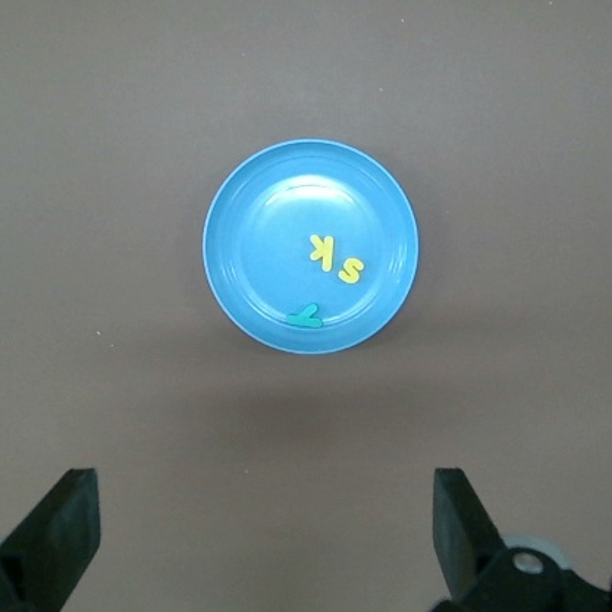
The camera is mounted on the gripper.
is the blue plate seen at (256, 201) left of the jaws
yes
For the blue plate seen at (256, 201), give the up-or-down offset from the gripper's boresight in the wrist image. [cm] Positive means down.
-9.0
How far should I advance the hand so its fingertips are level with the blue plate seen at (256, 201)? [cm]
37.8
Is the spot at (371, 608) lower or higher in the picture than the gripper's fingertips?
lower
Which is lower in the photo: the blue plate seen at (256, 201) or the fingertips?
the fingertips
